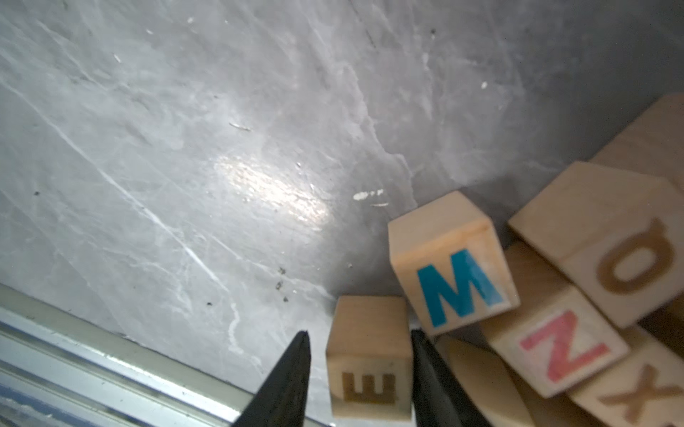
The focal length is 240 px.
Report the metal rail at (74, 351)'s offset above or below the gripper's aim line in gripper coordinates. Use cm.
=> Move the gripper 4 centimetres down.
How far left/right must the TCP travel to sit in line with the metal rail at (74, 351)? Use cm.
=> 15 centimetres to the left, roughly.
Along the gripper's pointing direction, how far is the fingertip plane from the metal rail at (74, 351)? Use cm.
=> Looks like 2 centimetres.
